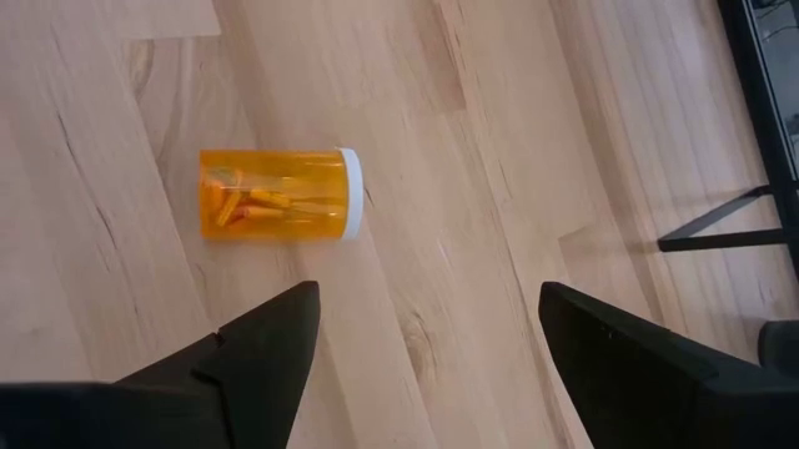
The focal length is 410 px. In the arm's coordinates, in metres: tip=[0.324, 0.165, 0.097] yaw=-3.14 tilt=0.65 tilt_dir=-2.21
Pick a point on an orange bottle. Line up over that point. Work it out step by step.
Orange bottle: pixel (280, 193)
Going straight down, the gripper lands at: (327, 290)
Error right in the image ≈ -0.030 m
Error up in the image ≈ 0.043 m
Image right, in the arm's axes = (cos(yaw), sin(yaw)) = (cos(-3.14), sin(-3.14)) = (-1.000, -0.002)
Image up, in the arm's axes = (-sin(yaw), cos(yaw)) = (0.002, -1.000)
Move = error right · image right + error up · image up = -0.030 · (-1.000, -0.002) + 0.043 · (0.002, -1.000) = (0.030, -0.043) m
Target = tip + move = (0.324, 0.165) + (0.030, -0.043) = (0.354, 0.122) m
Length of the move = √(0.030² + (-0.043)²) = 0.052 m
Lined up already (within 0.02 m)? 0.052 ≥ 0.02, so no
